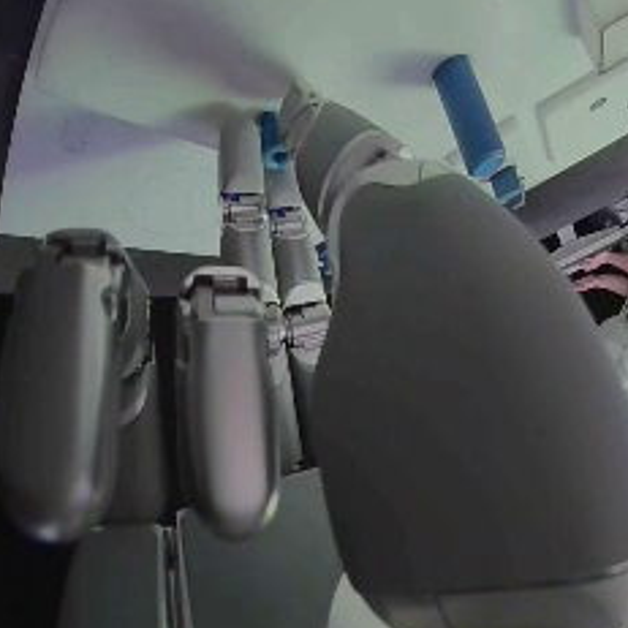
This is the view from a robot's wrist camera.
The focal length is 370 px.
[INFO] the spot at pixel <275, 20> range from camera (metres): 0.099
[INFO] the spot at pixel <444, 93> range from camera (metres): 0.123
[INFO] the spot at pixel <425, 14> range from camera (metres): 0.108
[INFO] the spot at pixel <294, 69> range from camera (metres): 0.120
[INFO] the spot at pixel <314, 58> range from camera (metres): 0.118
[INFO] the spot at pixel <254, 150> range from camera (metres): 0.127
